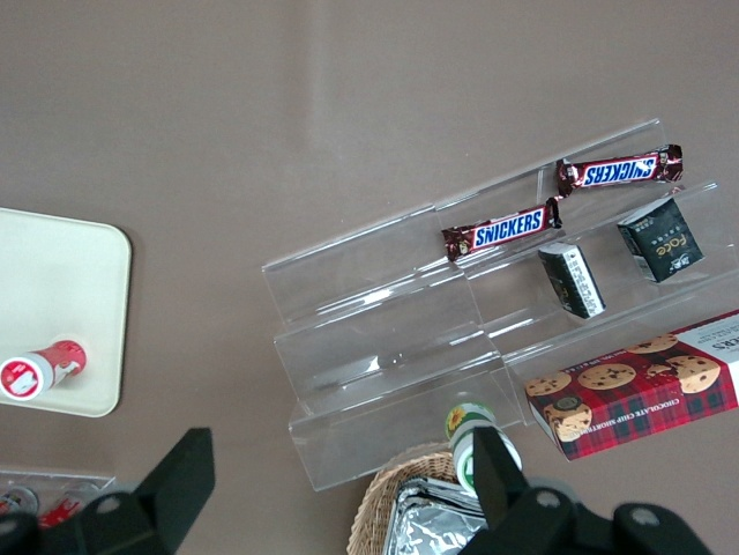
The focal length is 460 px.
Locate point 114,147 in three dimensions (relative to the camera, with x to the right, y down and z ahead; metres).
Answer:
(-0.318, -0.154, 0.561)

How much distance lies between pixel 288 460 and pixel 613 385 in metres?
0.413

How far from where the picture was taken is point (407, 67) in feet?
1.795

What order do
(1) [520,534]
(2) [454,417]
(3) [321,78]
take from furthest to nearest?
1. (3) [321,78]
2. (2) [454,417]
3. (1) [520,534]

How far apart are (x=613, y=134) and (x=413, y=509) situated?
501 millimetres

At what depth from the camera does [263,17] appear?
0.541 m

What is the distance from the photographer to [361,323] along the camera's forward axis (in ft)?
1.862

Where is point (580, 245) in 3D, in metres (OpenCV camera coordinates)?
(0.250, -0.035, 0.565)

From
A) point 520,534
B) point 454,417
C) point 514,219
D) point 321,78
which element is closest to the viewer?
point 520,534

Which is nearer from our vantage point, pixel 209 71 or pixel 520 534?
pixel 520 534

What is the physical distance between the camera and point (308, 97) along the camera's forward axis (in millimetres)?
553

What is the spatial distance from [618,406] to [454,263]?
0.777 feet

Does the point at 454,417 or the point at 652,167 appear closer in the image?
the point at 454,417

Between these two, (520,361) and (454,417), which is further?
(520,361)

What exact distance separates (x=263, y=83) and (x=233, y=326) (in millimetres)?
301

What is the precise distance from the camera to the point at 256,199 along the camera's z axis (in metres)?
0.566

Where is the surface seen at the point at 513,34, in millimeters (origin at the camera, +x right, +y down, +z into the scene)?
(161, -283, 544)

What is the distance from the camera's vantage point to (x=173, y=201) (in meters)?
0.568

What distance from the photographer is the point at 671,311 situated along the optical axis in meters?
0.538

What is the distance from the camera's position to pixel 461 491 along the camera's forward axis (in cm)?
53.8

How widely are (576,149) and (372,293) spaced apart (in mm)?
303

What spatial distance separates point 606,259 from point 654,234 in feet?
0.333

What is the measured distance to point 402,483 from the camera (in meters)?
0.562
